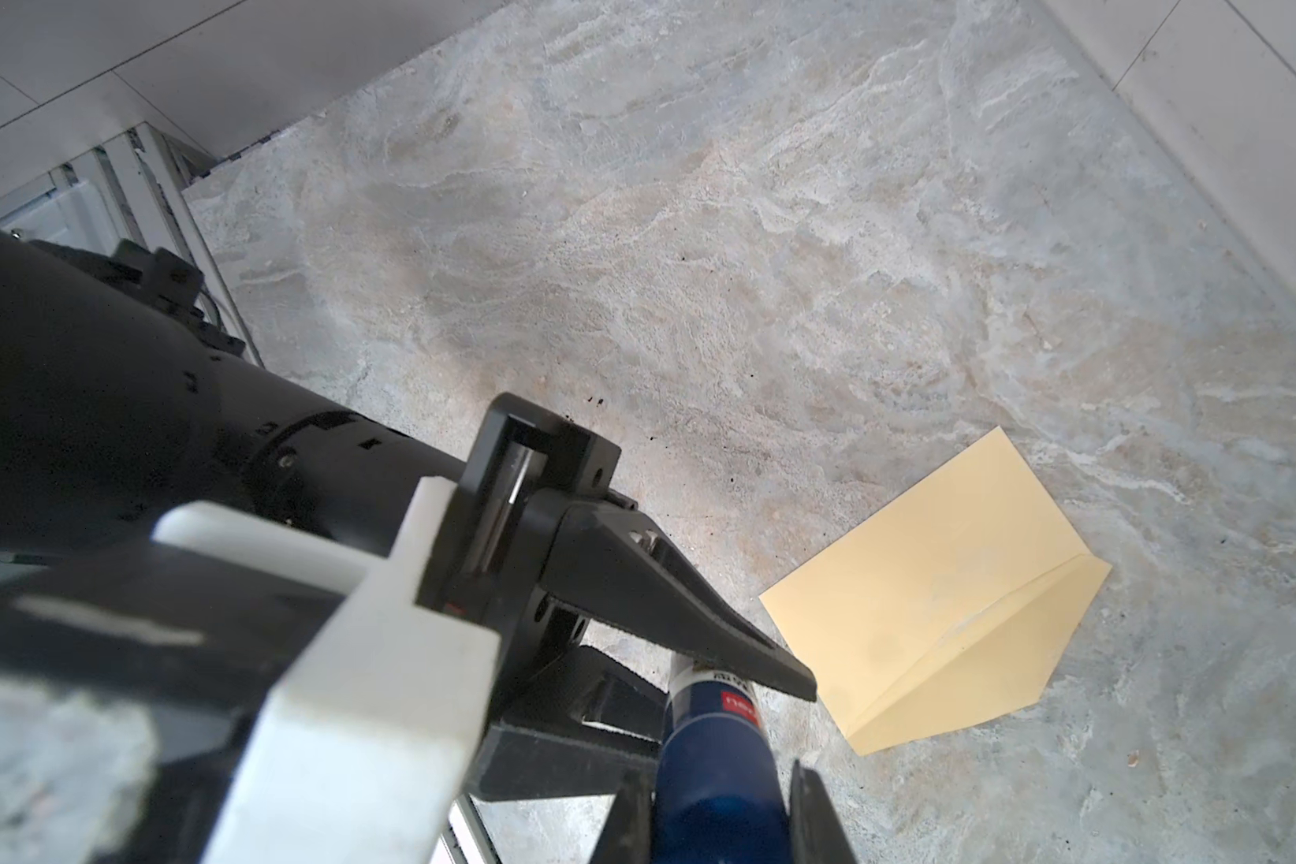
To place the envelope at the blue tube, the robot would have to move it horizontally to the left in the image.
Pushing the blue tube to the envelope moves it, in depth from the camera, farther
